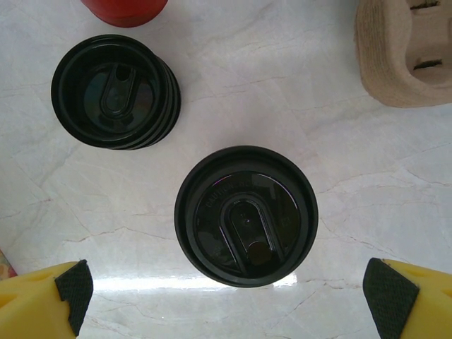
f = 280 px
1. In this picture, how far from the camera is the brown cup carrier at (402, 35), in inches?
7.1 inches
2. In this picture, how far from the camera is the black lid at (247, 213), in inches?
6.4 inches
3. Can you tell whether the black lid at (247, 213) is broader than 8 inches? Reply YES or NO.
NO
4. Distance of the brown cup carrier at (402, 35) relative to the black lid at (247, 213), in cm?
15.5 centimetres
